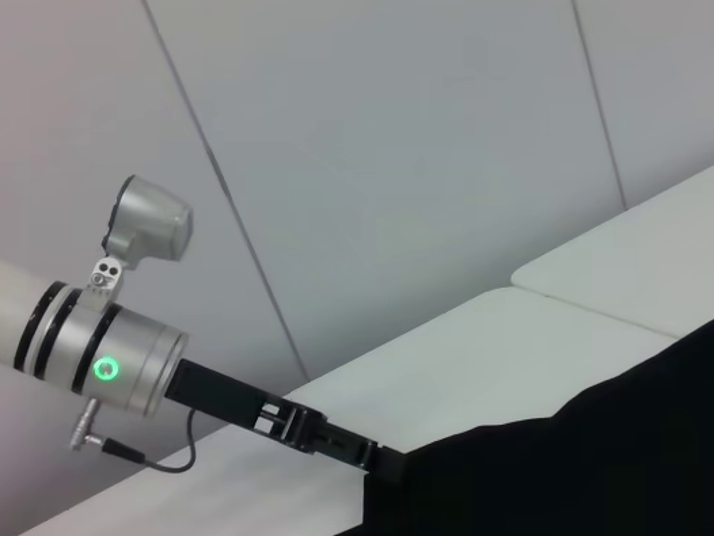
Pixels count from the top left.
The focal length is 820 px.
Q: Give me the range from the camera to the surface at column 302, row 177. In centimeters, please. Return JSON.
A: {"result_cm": 78.0}
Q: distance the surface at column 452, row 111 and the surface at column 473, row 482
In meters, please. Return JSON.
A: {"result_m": 0.413}
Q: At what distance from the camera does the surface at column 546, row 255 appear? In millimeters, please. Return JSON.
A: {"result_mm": 822}
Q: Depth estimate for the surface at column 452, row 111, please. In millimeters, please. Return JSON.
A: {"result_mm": 805}
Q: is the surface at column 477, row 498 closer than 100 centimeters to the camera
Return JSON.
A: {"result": true}
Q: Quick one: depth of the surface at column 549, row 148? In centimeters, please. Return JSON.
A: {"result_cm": 84.6}
